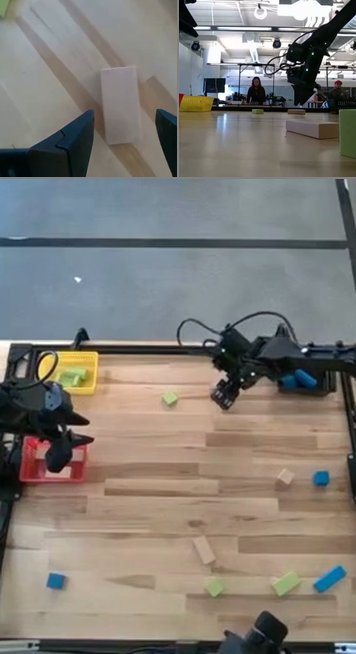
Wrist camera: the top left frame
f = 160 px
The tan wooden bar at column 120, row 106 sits 14.1 cm from the camera.
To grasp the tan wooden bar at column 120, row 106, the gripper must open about 3.3 cm.
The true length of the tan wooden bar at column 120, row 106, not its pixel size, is 6.6 cm.
